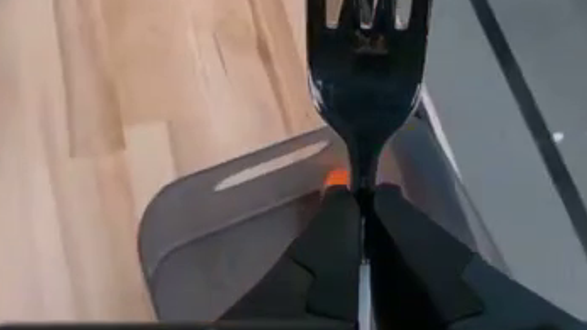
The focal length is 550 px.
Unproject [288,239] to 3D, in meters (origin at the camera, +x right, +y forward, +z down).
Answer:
(-0.002, 0.297, 0.039)

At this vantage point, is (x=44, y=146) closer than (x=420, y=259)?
No

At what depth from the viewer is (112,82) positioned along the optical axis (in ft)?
0.976

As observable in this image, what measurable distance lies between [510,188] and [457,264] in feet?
5.059

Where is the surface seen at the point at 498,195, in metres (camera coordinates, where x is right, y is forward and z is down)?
(0.558, 1.480, 0.081)

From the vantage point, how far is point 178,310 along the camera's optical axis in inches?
10.56

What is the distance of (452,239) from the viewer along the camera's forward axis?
0.081 metres

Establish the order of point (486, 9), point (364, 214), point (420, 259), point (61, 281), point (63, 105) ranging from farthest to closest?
point (486, 9) > point (63, 105) > point (61, 281) > point (364, 214) > point (420, 259)

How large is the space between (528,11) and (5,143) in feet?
6.072

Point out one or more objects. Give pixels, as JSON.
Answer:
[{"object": "orange-handled fork", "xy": [364, 11]}]

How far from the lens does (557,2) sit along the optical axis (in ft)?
6.060

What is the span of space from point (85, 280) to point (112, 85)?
0.102 metres

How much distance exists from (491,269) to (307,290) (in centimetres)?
2.5

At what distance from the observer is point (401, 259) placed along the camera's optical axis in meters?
0.078

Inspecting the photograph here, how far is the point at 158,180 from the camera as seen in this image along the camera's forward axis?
287 mm

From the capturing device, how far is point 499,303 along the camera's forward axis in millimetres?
63

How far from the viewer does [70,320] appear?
25.3 cm

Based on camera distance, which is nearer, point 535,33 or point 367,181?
point 367,181
